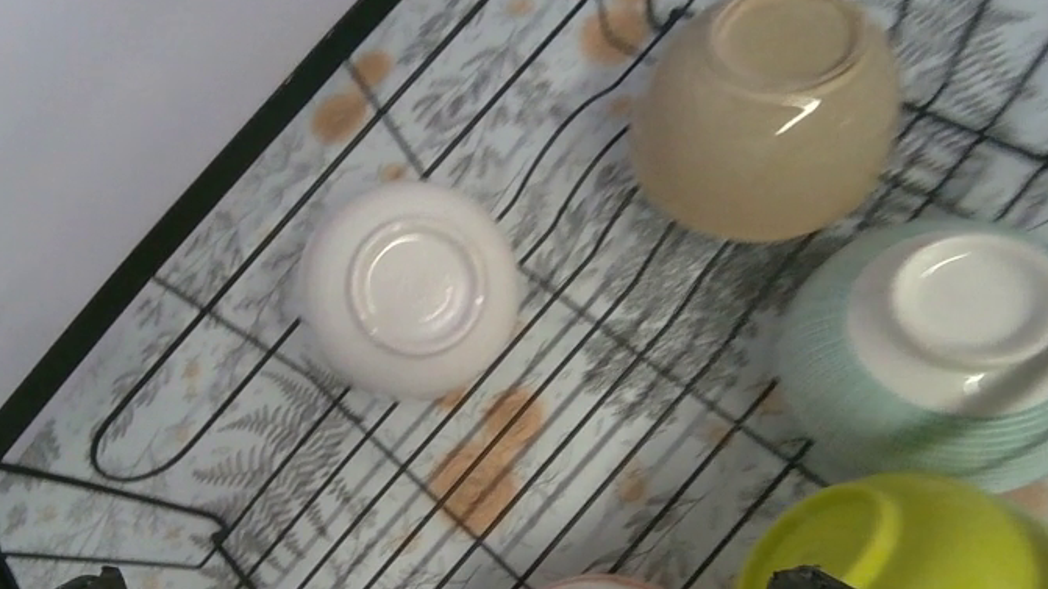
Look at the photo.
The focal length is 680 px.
If the left and right halves of the photo were swapped, would the tan bowl @ 766,107 end up in the right half?

No.

If the tan bowl @ 766,107 were pushed to the left in the image, would it end up nearer the photo's centre?

Yes.

